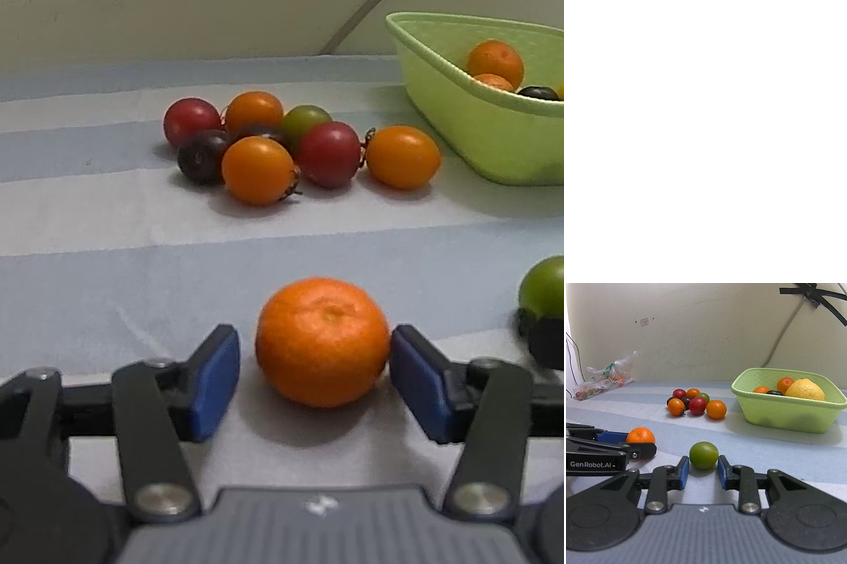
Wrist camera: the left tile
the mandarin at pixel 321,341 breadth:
0.036 metres
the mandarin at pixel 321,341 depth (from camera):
0.132 metres
